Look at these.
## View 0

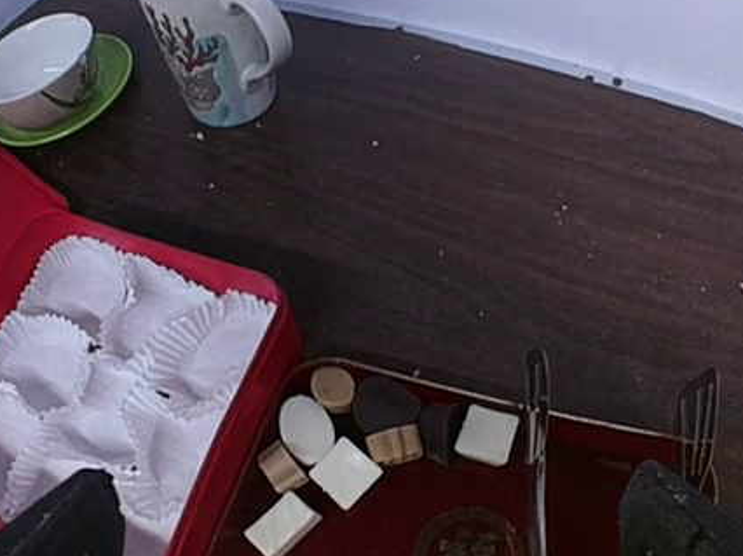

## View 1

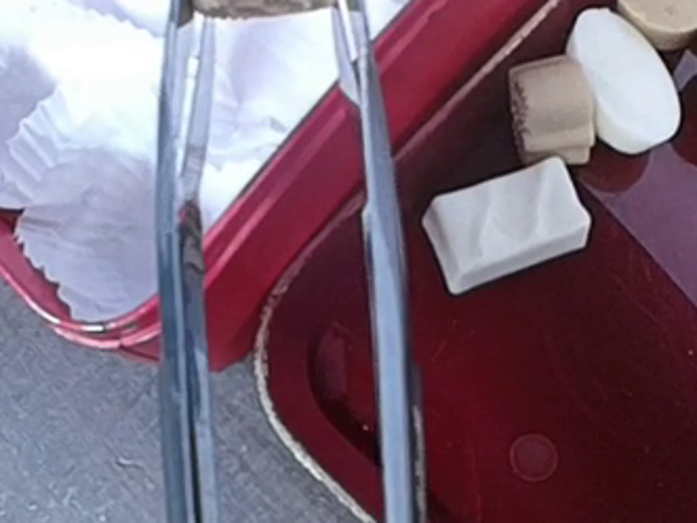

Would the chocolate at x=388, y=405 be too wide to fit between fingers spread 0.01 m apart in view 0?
Yep
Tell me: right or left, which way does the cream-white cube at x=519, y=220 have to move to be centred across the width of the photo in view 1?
left
